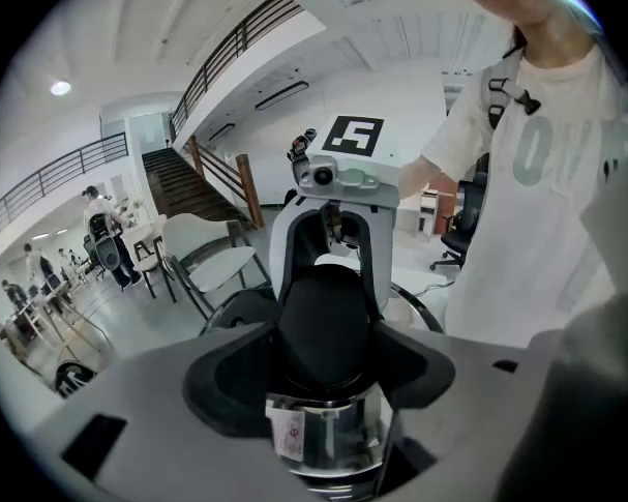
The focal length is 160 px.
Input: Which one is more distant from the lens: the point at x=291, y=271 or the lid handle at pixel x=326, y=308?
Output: point at x=291, y=271
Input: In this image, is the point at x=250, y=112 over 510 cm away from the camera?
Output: no
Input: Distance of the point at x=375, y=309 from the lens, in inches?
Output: 3.7
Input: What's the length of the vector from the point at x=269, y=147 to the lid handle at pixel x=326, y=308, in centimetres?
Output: 404.4
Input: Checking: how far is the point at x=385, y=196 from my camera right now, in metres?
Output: 0.130
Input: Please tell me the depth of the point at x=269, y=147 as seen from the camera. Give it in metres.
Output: 3.150
